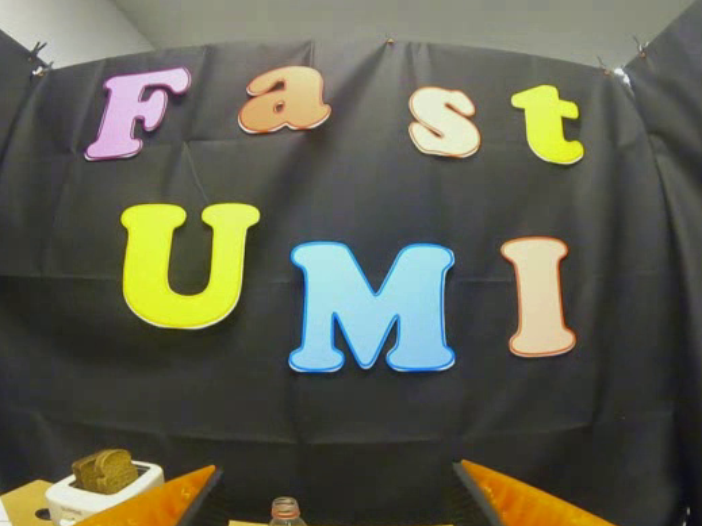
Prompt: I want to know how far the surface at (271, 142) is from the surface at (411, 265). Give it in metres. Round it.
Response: 0.49 m.

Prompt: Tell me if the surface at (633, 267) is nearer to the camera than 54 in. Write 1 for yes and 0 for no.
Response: 1

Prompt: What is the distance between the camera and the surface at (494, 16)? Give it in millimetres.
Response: 2172 mm.

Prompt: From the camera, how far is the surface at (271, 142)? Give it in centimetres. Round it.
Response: 105 cm.

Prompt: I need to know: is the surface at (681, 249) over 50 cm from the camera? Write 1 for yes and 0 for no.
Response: 1

